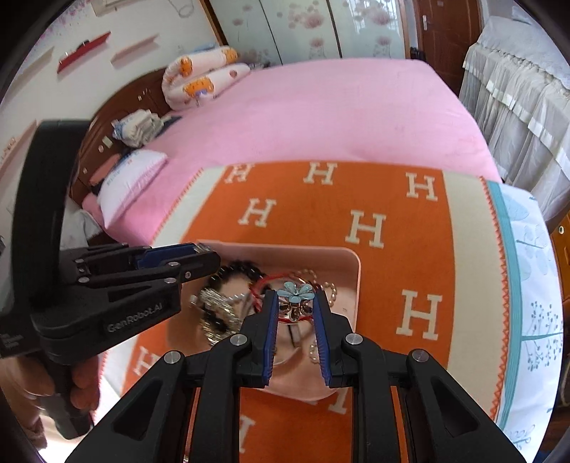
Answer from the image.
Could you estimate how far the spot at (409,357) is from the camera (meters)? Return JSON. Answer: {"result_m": 0.066}
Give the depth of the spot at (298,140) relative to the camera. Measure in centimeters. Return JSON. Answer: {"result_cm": 61.7}
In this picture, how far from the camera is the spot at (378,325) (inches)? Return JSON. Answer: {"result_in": 7.4}
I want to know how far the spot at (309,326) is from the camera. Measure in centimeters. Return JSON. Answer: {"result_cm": 20.2}
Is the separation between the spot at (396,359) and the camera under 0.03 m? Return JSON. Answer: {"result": false}
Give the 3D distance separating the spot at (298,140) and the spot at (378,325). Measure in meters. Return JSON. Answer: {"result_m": 0.587}
